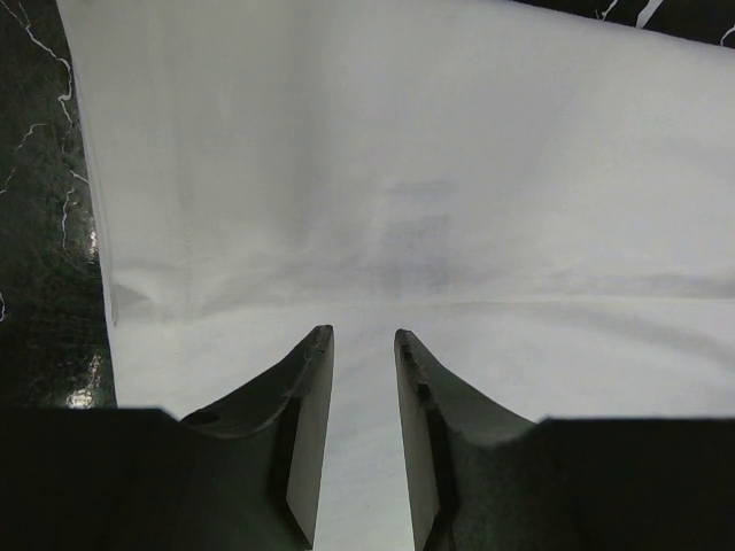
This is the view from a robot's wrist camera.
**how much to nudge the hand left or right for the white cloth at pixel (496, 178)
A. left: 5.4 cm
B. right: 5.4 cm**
B. right: 5.4 cm

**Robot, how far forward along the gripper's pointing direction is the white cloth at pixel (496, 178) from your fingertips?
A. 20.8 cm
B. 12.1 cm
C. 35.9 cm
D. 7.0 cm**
D. 7.0 cm

